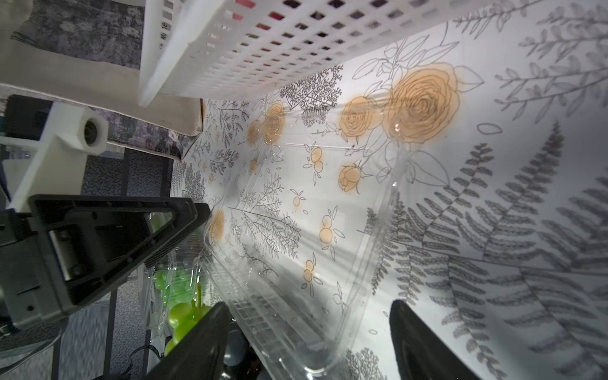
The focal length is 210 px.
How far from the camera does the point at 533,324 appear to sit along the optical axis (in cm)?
8.2

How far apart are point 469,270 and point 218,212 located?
0.994 feet

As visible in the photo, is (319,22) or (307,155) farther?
(307,155)

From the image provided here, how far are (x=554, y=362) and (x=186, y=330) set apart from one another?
0.21 m

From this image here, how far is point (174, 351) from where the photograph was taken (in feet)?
0.22

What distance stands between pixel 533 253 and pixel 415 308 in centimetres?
5.5

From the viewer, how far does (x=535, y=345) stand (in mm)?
81

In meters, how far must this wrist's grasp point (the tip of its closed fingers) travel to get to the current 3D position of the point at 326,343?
0.08

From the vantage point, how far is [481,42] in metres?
0.10

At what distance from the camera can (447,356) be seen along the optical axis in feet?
0.21

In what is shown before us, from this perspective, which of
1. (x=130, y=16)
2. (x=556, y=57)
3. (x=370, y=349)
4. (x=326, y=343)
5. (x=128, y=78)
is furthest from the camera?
(x=130, y=16)

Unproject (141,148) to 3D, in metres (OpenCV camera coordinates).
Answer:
(-0.345, -0.083, 0.443)

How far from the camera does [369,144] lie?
139 mm

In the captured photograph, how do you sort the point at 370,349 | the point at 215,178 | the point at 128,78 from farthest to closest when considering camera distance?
1. the point at 128,78
2. the point at 215,178
3. the point at 370,349

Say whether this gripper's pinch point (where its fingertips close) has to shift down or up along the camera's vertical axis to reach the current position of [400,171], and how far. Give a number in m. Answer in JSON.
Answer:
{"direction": "up", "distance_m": 0.061}

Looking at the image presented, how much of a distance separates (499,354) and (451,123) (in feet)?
0.32

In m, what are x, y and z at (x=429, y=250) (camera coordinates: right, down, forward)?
(0.063, 0.028, 0.109)

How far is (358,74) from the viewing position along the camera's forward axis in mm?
149

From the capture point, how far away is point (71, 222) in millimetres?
125

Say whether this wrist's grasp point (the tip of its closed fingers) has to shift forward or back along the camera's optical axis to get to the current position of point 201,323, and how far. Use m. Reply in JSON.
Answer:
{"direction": "back", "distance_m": 0.017}

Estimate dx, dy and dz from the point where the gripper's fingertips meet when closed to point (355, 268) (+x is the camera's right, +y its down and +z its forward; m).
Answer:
(0.032, -0.003, 0.046)

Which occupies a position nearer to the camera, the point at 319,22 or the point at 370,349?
the point at 319,22

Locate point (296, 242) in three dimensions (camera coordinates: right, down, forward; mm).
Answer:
(-9, 41, 186)

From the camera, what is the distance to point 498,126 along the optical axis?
0.306ft

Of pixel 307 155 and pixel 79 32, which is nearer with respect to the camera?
pixel 307 155

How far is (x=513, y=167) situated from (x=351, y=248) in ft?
0.30

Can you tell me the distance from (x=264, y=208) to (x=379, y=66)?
6.16 inches
